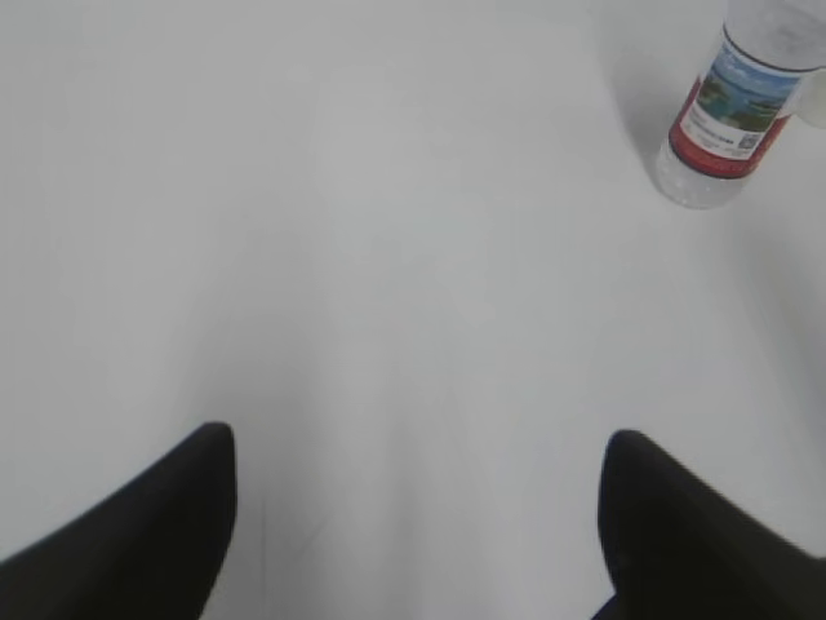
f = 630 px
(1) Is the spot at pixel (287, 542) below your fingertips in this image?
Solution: Yes.
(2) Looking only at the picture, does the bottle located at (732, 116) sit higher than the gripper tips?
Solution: Yes.
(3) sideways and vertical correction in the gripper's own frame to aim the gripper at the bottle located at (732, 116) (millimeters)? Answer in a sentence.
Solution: In the end effector's frame, pointing the fingers straight at the bottle located at (732, 116) calls for a shift of 186 mm to the right and 32 mm up.
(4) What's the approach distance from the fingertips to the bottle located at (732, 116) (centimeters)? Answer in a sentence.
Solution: The fingertips would draw level with the bottle located at (732, 116) after a forward move of 29.2 cm.
